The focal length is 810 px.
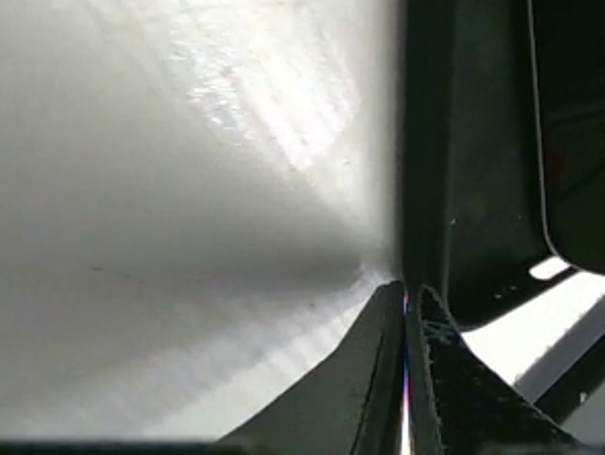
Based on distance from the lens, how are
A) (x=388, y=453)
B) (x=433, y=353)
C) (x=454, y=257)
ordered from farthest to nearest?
1. (x=454, y=257)
2. (x=433, y=353)
3. (x=388, y=453)

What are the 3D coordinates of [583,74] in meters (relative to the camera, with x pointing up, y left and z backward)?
(0.027, -0.050, -0.138)

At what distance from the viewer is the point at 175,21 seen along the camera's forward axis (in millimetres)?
102

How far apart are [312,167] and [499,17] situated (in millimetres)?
41

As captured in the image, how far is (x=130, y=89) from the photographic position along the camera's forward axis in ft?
0.340

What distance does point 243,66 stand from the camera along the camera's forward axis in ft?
0.365

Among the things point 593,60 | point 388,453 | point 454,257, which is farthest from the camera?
point 454,257

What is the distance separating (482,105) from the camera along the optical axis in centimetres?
14.0

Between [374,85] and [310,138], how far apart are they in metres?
0.013

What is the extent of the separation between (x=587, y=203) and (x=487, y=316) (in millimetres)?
36

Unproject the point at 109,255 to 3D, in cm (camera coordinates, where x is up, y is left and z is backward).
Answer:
(-0.4, 2.6, -11.5)

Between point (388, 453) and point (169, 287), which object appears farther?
point (169, 287)

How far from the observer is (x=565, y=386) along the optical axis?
0.232m

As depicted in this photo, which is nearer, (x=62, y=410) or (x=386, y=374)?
(x=386, y=374)

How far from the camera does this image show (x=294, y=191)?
0.128 metres

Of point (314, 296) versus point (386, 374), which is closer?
point (386, 374)

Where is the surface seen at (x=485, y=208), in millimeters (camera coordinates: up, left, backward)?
(4, -36, -156)

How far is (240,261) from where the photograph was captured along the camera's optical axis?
13.0 centimetres

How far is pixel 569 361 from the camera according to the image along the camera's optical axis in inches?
8.80

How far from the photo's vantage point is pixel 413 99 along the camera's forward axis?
0.132 m

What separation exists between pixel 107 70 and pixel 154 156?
0.014 metres

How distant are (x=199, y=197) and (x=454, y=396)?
0.160 ft

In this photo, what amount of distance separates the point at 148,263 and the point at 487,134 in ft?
0.213
